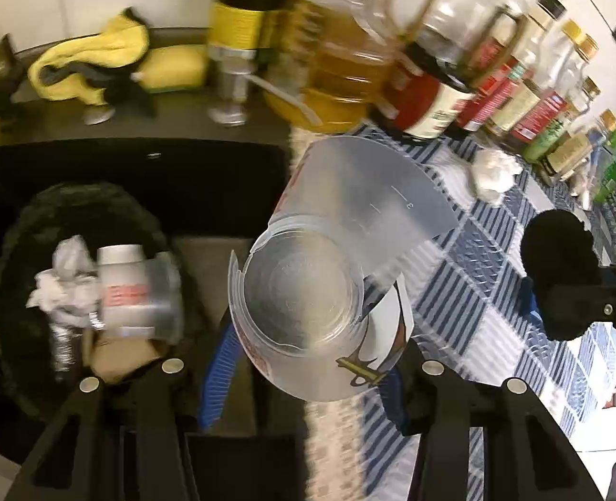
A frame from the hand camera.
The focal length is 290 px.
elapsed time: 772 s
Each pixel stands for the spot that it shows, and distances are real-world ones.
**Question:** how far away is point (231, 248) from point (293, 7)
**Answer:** Approx. 12.1 in

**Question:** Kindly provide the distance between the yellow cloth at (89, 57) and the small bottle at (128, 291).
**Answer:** Approx. 9.5 in

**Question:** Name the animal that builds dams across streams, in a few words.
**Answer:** the beaver

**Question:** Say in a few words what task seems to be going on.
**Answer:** throwing away trash

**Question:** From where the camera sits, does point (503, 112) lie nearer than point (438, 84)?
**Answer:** No

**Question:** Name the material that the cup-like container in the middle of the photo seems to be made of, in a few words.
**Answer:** translucent plastic

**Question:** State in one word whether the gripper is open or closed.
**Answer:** open

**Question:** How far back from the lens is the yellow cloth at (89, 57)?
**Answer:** Approx. 7.4 in

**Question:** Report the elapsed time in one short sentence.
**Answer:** The elapsed time is 772 s.

